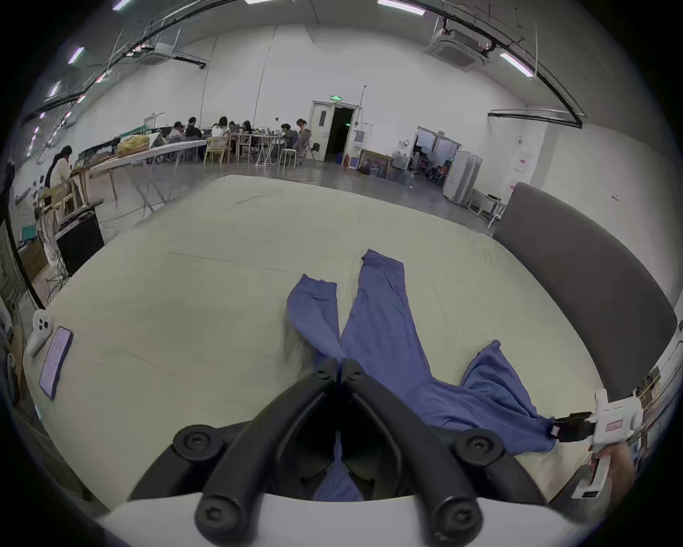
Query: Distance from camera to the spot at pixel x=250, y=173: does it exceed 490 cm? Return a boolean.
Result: False
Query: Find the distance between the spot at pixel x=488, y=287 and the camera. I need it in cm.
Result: 61.1 cm
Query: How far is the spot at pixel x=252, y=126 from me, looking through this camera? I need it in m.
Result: 5.398 m
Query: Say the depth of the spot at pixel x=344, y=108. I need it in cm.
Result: 523.5 cm
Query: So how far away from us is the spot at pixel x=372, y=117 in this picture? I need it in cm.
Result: 527.7 cm
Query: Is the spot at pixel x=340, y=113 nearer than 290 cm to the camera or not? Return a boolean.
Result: False
